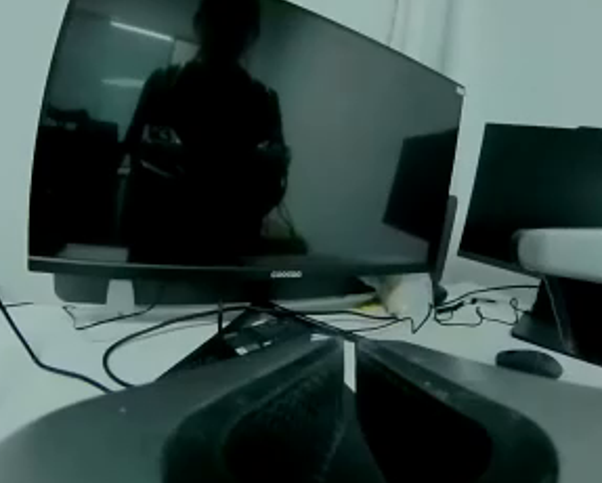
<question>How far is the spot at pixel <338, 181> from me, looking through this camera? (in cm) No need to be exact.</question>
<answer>44 cm.</answer>
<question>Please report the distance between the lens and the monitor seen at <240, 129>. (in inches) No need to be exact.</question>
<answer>14 in.</answer>
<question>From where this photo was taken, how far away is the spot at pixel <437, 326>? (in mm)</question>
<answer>579 mm.</answer>
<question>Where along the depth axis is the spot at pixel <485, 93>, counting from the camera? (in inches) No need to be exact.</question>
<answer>33 in.</answer>
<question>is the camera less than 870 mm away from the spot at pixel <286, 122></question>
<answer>Yes.</answer>
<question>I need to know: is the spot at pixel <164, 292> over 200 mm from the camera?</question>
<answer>Yes.</answer>
